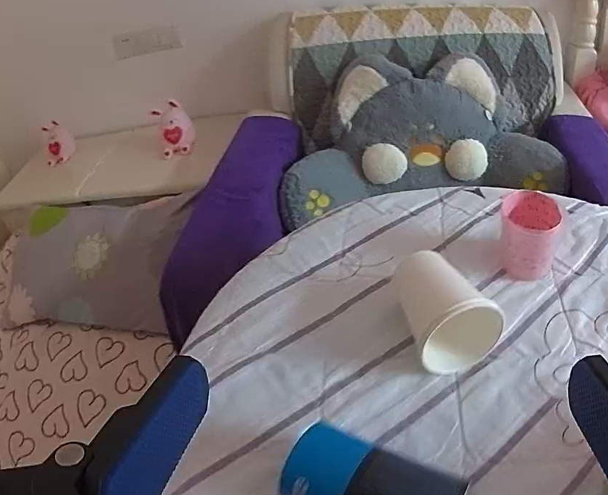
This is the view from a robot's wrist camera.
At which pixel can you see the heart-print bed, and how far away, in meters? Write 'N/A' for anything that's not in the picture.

(x=32, y=385), 0.96 meters

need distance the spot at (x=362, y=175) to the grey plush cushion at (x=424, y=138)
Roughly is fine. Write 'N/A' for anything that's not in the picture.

about 0.16 meters

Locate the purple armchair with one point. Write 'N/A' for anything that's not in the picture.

(x=222, y=219)

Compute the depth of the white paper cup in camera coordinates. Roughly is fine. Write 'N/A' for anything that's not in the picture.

about 0.32 meters

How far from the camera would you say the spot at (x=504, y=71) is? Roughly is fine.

about 0.96 meters

